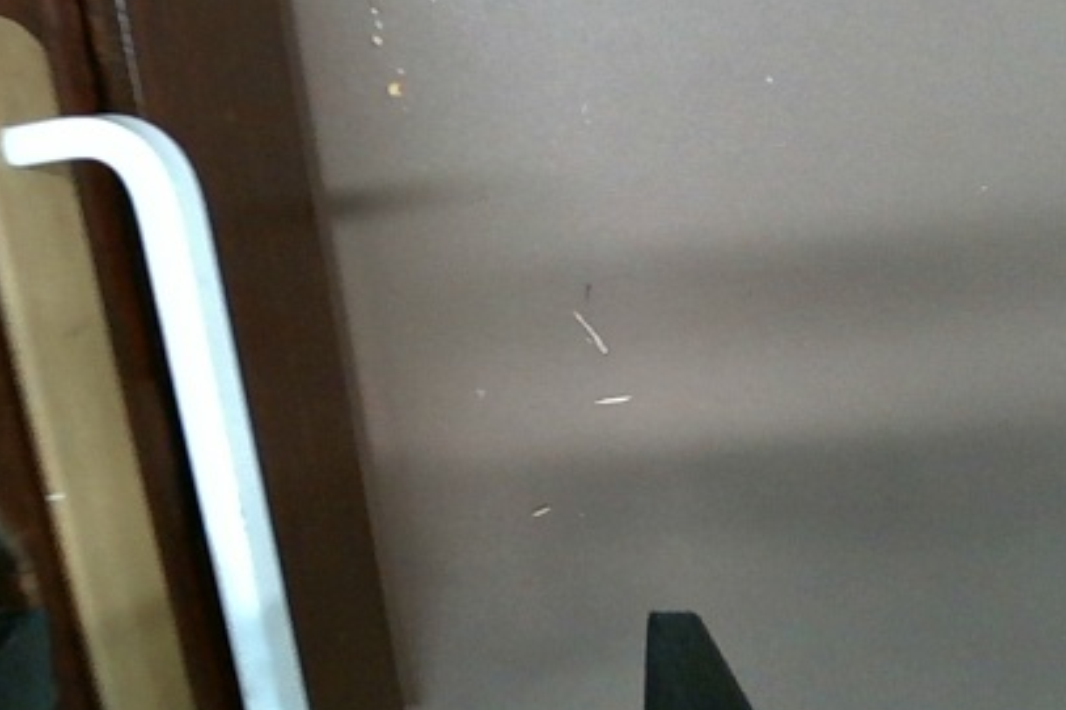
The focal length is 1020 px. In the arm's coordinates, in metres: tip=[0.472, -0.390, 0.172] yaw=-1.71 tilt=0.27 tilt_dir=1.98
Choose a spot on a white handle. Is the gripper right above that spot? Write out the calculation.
White handle: at (210, 451)
Going straight down, the gripper lands at: (508, 320)
Gap right in the picture: about -0.032 m
Gap up in the picture: about 0.021 m (as if seen from straight overhead; perspective puts the point's pixel below the landing spot)
Picture right, in the arm's axes = (cos(yaw), sin(yaw)) = (cos(-1.71), sin(-1.71)) = (-0.139, -0.990)
Picture up, in the arm's axes = (-sin(yaw), cos(yaw)) = (0.990, -0.139)
Move = gap right * picture right + gap up * picture up = -0.032 * (-0.139, -0.990) + 0.021 * (0.990, -0.139) = (0.025, 0.029) m
Goal = tip + move = (0.472, -0.390) + (0.025, 0.029) = (0.497, -0.361) m
Distance to move = sqrt(0.025^2 + 0.029^2) = 0.038 m
Lined up (within 0.02 m)? 0.038 >= 0.02, so no
